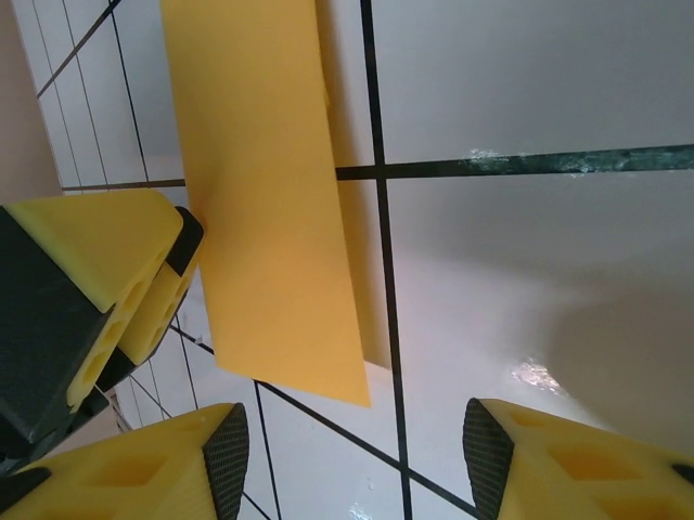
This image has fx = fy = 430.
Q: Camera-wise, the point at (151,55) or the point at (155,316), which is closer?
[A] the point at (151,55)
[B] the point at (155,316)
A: [B]
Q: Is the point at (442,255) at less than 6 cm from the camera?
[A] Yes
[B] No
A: [B]
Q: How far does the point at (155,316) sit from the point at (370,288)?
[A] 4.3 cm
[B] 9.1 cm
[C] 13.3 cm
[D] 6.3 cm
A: [B]
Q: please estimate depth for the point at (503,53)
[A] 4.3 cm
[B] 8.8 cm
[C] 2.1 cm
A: [B]
